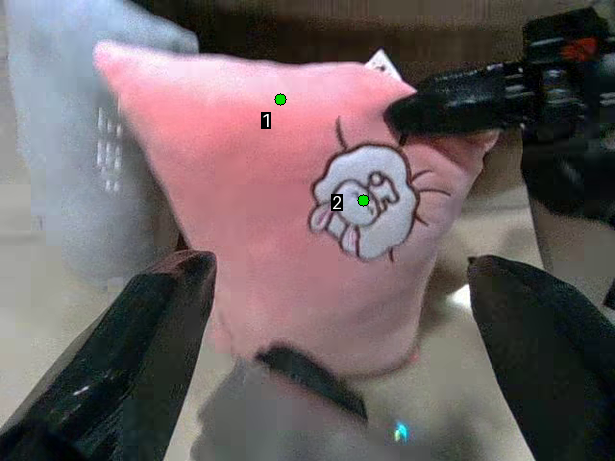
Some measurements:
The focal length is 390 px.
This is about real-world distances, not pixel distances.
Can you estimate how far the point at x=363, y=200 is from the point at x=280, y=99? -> 96 mm
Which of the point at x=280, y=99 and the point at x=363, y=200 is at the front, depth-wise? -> The point at x=280, y=99
